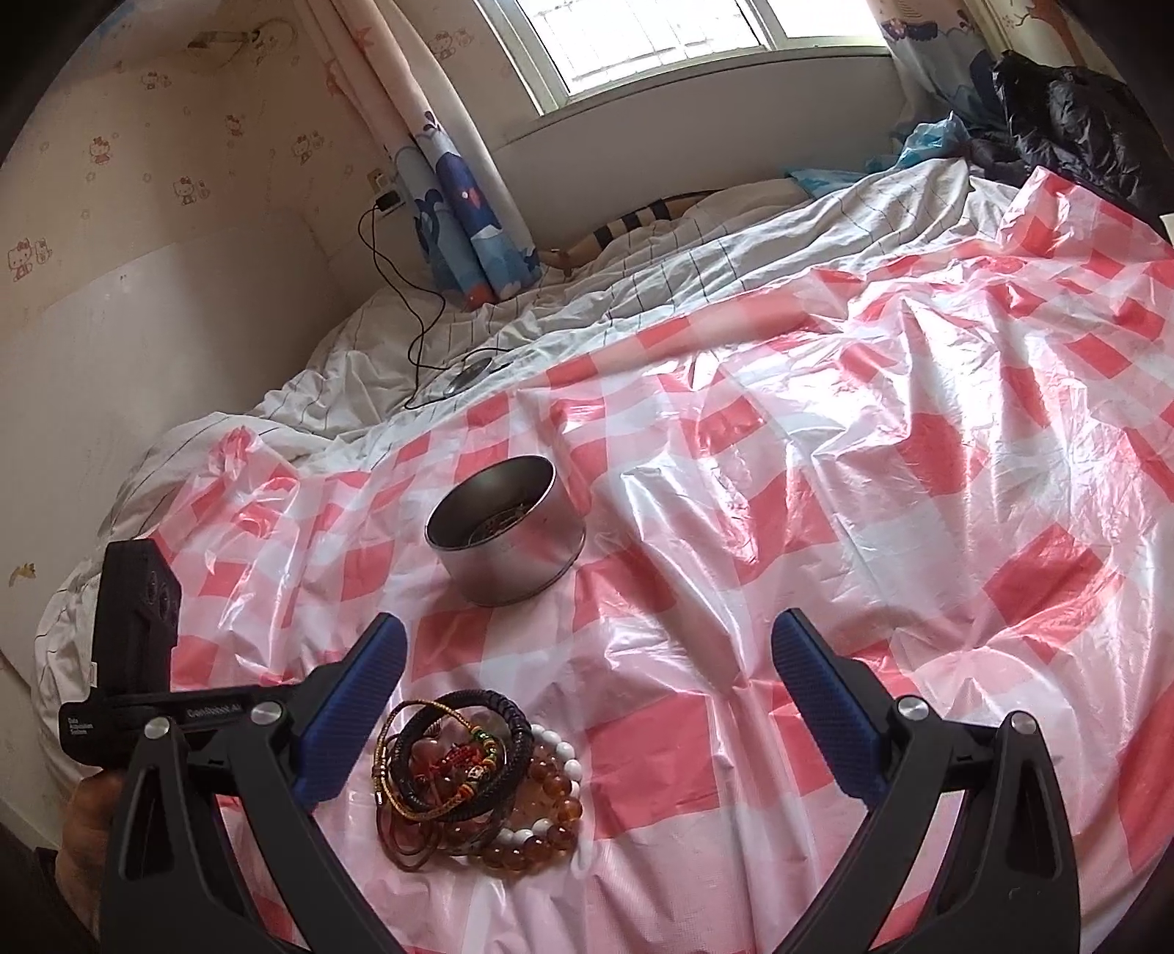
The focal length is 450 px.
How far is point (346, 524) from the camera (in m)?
0.454
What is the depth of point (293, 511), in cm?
49.3
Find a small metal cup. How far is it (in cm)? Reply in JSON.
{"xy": [507, 531], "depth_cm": 25.1}
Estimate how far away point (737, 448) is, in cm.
27.8
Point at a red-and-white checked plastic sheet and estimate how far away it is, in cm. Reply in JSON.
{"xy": [927, 452], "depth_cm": 19.7}
